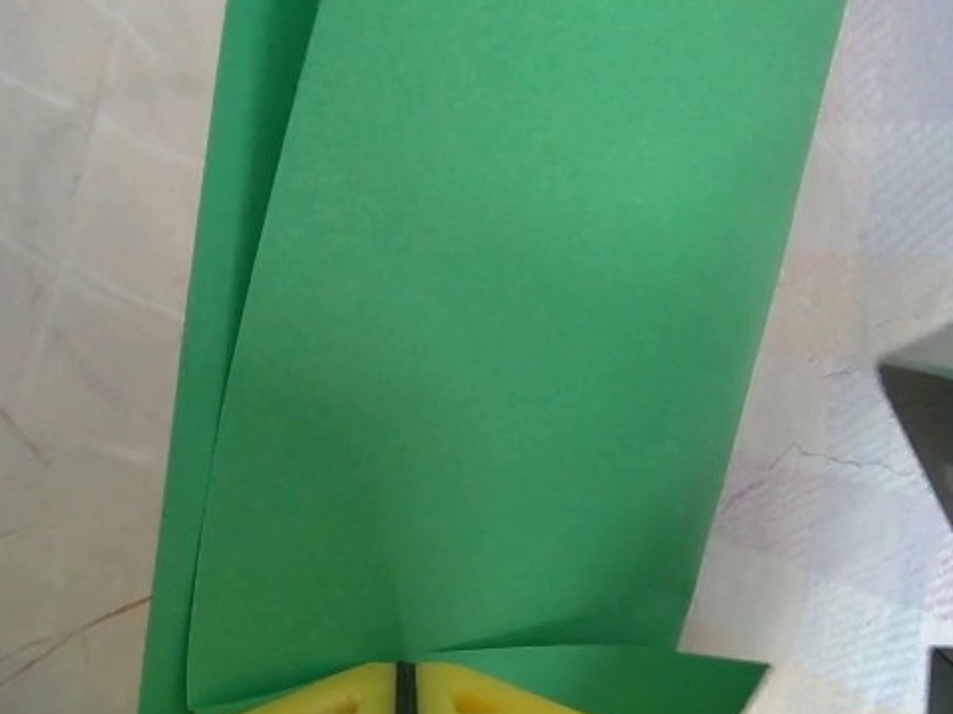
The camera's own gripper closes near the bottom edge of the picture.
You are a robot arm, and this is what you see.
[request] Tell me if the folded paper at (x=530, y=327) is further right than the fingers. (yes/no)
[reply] yes
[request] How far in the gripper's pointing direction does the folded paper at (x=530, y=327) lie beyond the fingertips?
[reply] About 22 mm, forward only.
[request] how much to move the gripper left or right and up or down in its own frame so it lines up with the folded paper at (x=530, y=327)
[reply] It's 15 mm to the right and 39 mm up in the gripper's frame.
